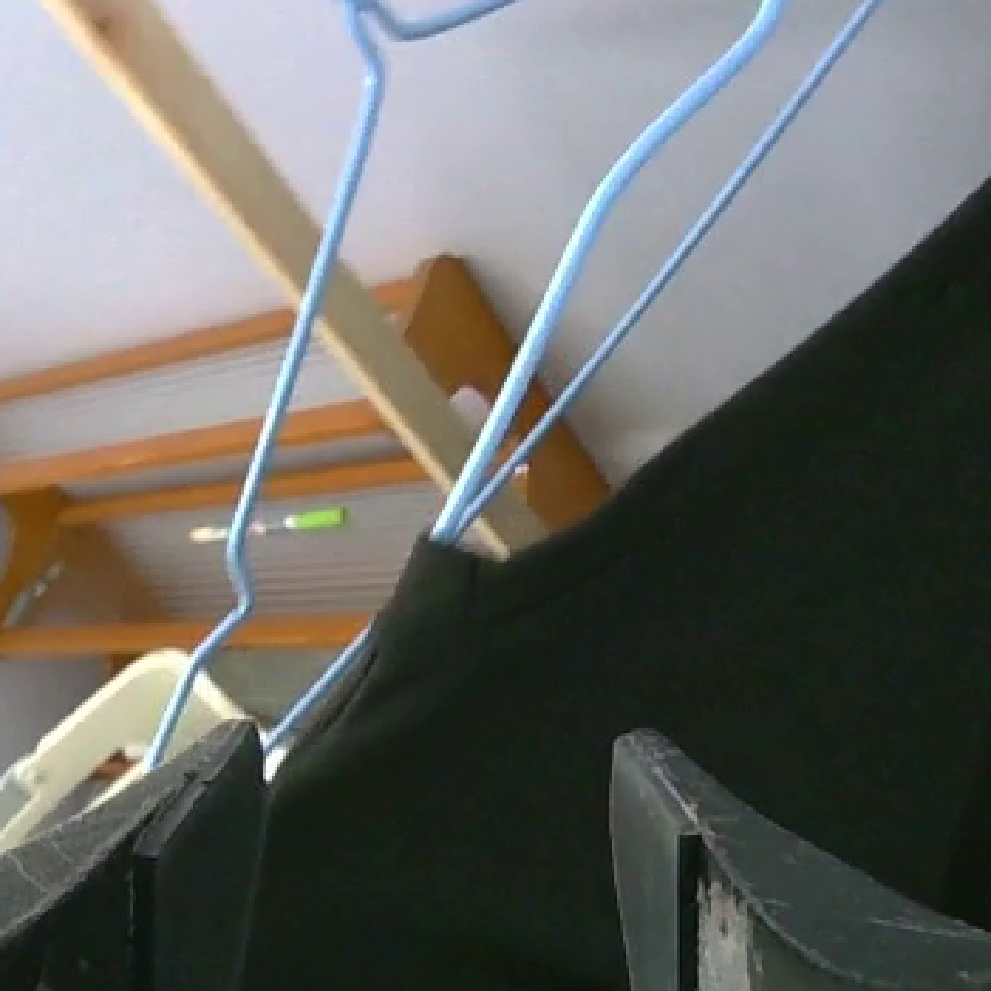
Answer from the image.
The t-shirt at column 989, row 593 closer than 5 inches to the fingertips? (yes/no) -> No.
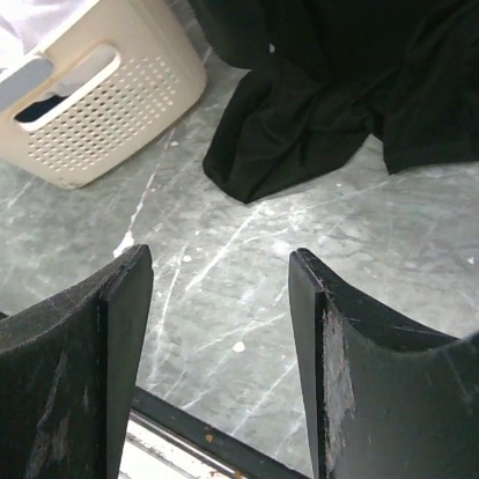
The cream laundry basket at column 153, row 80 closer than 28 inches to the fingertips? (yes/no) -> Yes.
